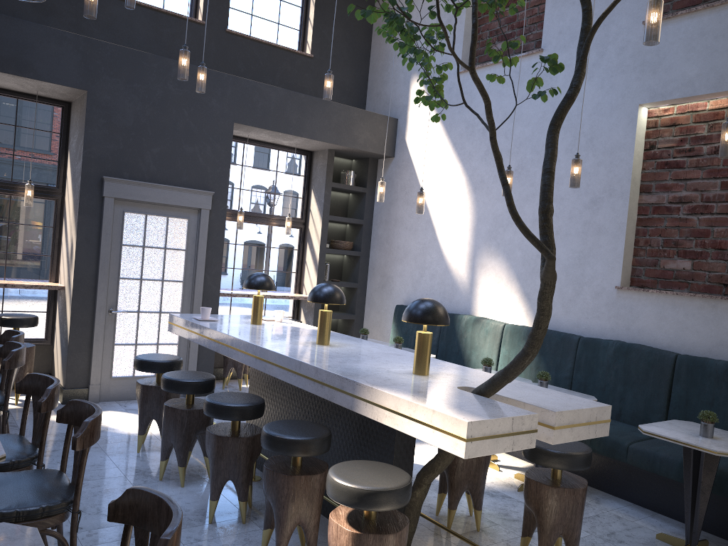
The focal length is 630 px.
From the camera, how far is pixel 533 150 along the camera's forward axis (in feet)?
20.9

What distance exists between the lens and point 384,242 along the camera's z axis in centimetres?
825

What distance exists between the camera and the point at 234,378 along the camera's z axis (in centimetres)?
789

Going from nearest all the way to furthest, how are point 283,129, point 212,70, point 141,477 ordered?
point 141,477 → point 212,70 → point 283,129

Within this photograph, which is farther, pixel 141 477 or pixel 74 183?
pixel 74 183

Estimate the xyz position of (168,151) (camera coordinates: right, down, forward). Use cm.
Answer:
(-201, -130, 647)

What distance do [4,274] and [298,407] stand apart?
3.88 metres

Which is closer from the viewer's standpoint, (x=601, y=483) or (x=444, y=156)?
(x=601, y=483)

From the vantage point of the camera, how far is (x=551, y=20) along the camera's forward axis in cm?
628

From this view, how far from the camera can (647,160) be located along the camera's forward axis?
218 inches

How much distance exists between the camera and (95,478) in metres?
4.30

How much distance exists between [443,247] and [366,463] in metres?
4.77

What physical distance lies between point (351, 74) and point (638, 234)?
4.65 meters

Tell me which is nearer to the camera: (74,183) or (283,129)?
(74,183)

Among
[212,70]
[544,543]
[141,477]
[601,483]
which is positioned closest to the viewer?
[544,543]

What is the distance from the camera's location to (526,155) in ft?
21.1

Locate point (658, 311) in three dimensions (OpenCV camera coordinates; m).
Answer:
(2.45, 0.27, 5.23)

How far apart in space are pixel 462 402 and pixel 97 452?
3.26m

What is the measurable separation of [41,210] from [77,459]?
4.36 meters

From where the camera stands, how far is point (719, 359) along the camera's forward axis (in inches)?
190

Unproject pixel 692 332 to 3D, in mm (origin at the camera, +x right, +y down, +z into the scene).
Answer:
(2606, 423, 4997)

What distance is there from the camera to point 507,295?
655 cm

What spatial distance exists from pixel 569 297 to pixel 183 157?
4.12 meters
